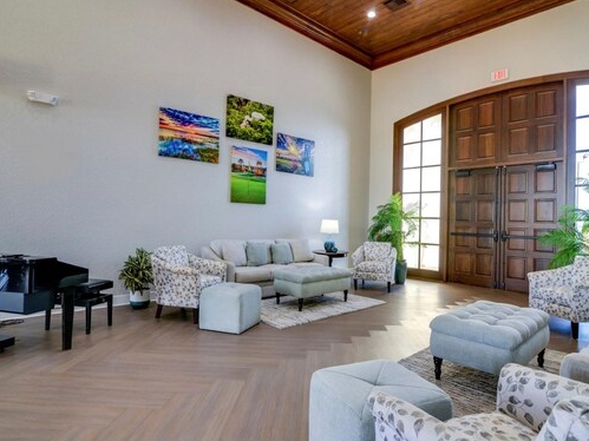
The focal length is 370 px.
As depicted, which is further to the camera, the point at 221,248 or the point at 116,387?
the point at 221,248

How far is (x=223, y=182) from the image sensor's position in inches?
235

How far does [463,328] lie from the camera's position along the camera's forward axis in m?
2.64

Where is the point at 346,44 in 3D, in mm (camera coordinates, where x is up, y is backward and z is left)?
(3708, -7512, -1097)

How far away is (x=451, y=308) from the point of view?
4.98 meters

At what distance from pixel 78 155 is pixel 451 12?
637cm

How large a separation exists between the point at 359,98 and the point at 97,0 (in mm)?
5312

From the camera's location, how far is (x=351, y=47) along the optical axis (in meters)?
7.64

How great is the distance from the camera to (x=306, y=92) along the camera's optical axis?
279 inches

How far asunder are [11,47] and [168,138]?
1898 mm

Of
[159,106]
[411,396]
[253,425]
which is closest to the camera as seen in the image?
[411,396]

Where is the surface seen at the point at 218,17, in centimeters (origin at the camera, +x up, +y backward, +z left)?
(323, -577, 119)

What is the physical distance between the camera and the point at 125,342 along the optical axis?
3.52 meters

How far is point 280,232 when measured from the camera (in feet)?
22.1

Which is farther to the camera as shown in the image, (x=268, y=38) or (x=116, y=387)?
(x=268, y=38)

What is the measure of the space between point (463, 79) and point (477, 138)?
1.19 metres

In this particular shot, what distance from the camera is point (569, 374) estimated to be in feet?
5.80

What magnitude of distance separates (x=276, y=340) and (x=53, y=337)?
6.89ft

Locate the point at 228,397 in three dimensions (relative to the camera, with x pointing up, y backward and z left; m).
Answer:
(-1.16, -2.47, 0.43)

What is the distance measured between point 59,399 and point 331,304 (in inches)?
130

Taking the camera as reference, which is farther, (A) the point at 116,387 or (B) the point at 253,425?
(A) the point at 116,387

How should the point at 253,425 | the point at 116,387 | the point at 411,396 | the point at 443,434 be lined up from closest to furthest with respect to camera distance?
1. the point at 443,434
2. the point at 411,396
3. the point at 253,425
4. the point at 116,387

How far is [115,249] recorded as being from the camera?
16.1 ft
